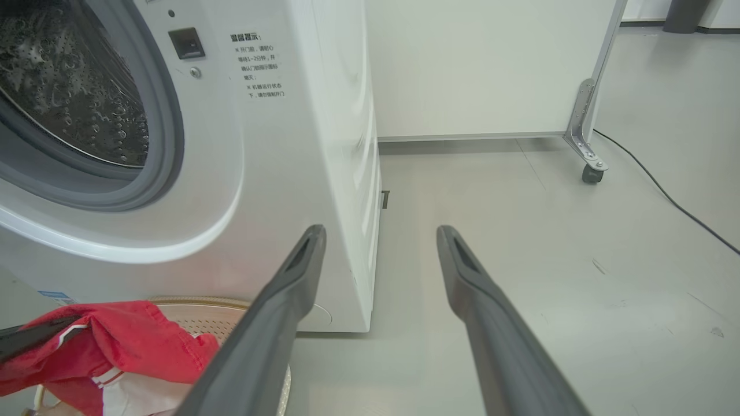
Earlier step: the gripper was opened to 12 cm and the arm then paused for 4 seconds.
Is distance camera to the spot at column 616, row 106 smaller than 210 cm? yes
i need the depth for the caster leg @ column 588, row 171 72.1 cm
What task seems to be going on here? Laundry seems to be being moved between a basket and a washing machine.
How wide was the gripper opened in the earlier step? 12 cm
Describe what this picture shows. Two gray gripper fingers are over a pale floor, with an open white washing machine and a red and white cloth at a basket on the left, and a white panel on a wheeled stand behind.
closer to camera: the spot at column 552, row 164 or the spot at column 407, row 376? the spot at column 407, row 376
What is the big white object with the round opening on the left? It is a front-loading washing machine.
